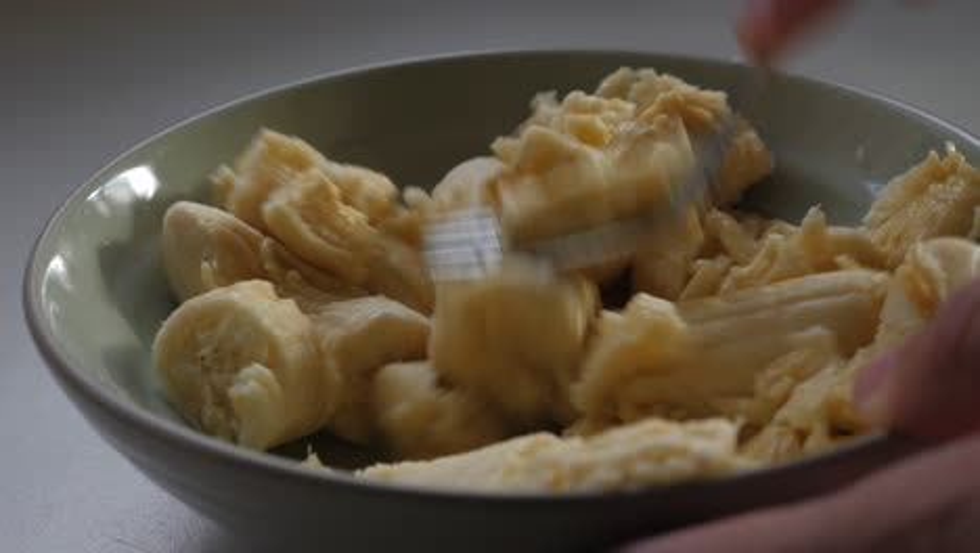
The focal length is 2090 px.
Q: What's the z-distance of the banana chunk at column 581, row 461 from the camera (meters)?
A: 0.373 m
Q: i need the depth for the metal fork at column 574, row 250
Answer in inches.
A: 18.1 in
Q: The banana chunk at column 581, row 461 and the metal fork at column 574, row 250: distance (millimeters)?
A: 96 mm
